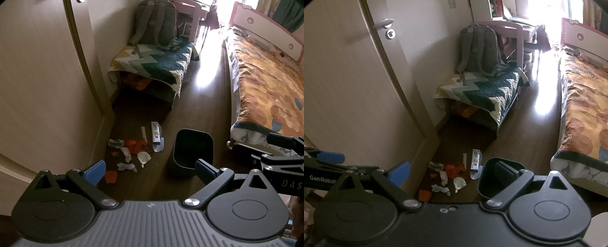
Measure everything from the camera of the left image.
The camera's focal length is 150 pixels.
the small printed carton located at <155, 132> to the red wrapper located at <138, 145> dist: 170 millimetres
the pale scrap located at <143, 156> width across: 95 millimetres
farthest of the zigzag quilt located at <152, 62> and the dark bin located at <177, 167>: The zigzag quilt
